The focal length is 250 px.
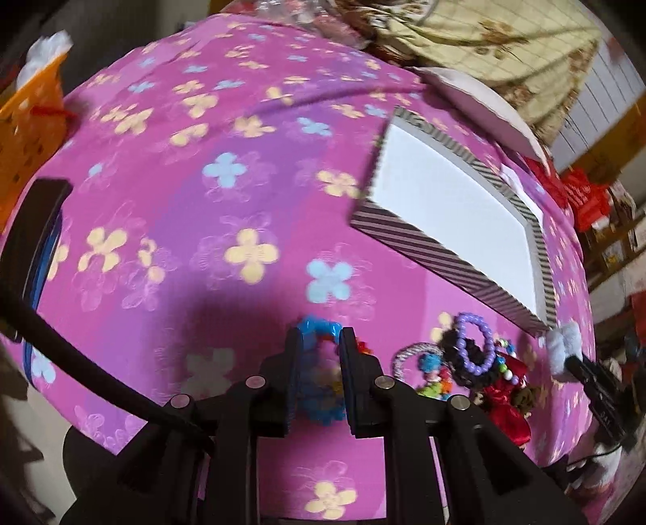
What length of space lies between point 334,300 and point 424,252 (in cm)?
9.1

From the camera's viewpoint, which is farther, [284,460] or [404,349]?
[404,349]

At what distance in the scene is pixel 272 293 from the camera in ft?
0.56

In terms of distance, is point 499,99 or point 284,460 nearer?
point 284,460

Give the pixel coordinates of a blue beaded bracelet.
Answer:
[318,329]

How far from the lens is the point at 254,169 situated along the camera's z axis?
20.7 centimetres

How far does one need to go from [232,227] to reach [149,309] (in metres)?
0.09

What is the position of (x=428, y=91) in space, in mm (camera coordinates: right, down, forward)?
(266, -455, 467)

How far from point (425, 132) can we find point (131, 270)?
395 millimetres

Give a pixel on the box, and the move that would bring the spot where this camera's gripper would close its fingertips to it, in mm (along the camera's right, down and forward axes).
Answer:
[408,242], offset (73, -60, 72)

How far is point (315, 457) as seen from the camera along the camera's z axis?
134mm

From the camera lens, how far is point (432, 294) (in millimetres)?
218

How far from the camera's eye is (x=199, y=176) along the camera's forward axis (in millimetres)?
186

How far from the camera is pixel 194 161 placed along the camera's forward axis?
18.8 cm

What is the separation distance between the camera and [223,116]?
0.21 m

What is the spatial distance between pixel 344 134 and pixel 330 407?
0.29 metres

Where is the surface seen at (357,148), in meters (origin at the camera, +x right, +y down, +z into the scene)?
(0.040, -0.145, 0.266)

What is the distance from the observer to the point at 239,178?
0.20 metres
